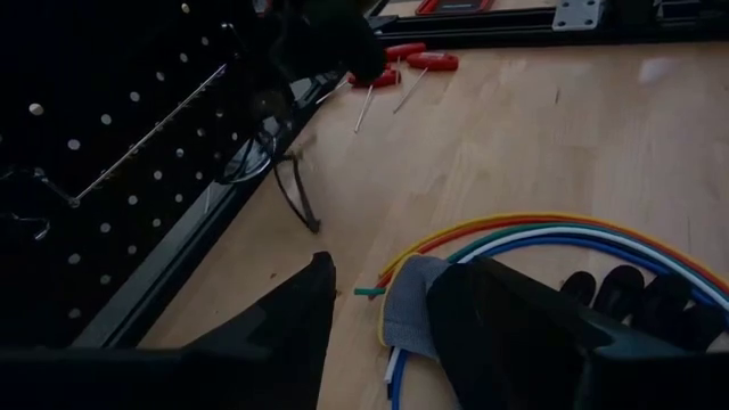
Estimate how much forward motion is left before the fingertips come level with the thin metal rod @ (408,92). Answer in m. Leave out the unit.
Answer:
0.42
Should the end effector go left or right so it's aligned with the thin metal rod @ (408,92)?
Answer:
right
